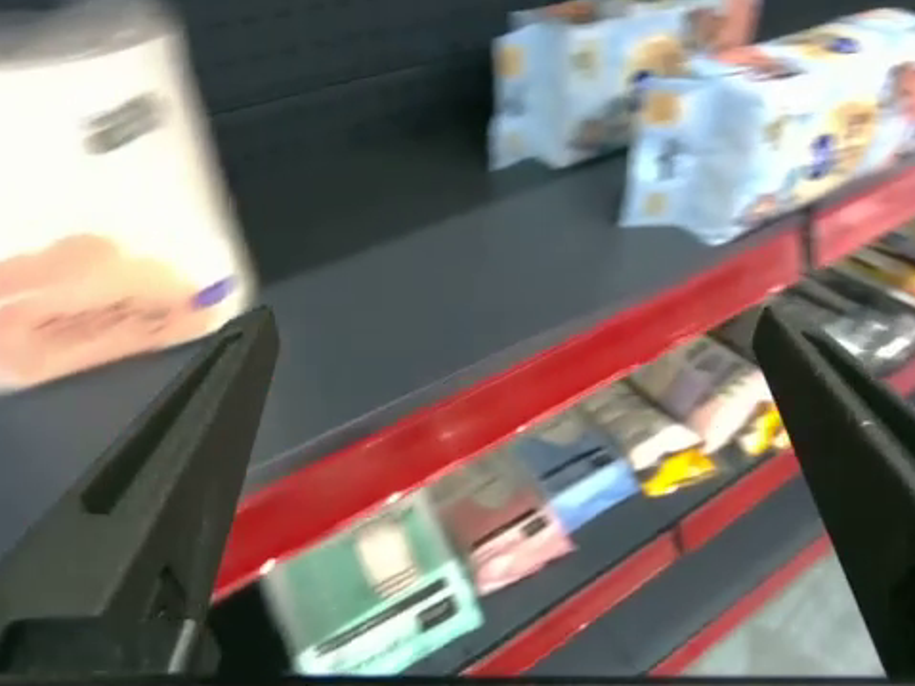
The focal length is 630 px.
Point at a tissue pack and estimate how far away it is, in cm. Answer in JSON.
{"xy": [786, 113], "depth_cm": 35.8}
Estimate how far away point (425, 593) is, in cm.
61.7
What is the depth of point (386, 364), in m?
0.342
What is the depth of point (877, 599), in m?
0.092
